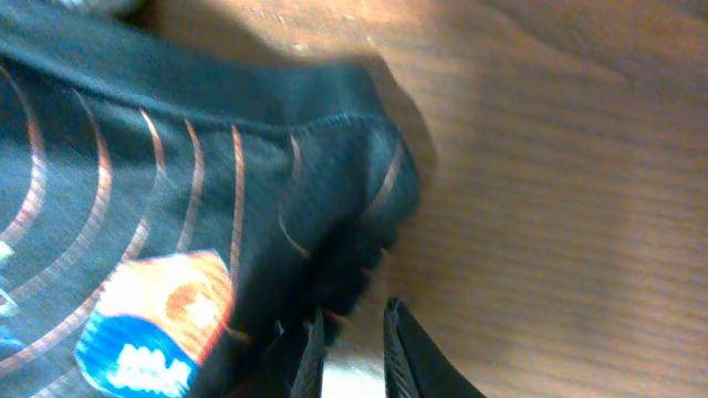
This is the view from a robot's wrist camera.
pixel (528,219) depth: 99 millimeters
pixel (377,306) depth estimate: 101 millimeters
camera-to-pixel (128,253) distance: 98 millimeters
